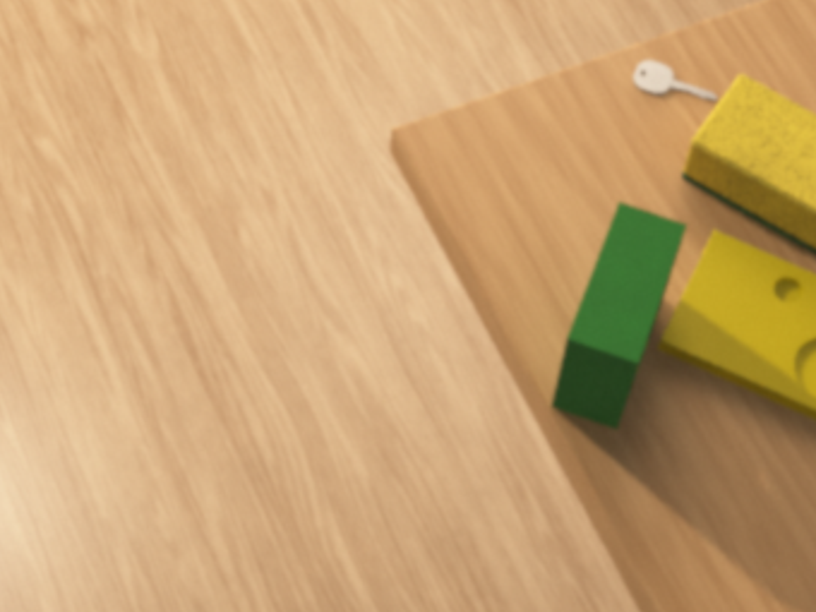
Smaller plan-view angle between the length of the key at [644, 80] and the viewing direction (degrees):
71 degrees
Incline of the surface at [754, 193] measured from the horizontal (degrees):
89 degrees
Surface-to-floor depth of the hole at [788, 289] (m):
0.005m
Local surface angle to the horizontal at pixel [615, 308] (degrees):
0 degrees
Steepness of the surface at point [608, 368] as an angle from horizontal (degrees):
90 degrees
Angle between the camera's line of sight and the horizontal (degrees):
60 degrees
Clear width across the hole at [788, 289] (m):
0.018m
